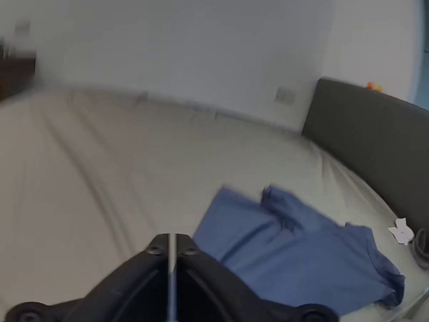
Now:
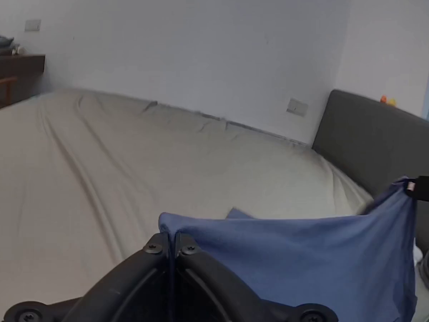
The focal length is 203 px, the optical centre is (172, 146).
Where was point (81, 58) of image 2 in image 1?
[71, 55]
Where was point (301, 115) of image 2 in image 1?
[289, 102]
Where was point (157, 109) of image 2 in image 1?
[147, 104]
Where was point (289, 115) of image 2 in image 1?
[277, 103]
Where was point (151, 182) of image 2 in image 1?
[145, 168]
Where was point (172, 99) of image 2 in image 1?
[162, 91]
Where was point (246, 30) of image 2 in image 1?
[232, 22]
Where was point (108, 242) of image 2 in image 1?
[108, 222]
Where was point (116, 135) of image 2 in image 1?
[109, 126]
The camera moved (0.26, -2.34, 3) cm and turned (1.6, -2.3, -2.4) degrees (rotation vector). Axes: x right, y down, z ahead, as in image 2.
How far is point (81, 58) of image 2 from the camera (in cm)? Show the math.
Same point in image 1: (71, 55)
Lens distortion: too large to triangulate
Estimated depth ≈ 132.6 cm
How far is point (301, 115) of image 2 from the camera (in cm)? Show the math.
Same point in image 1: (289, 102)
Lens distortion: too large to triangulate
Estimated depth ≈ 136.6 cm
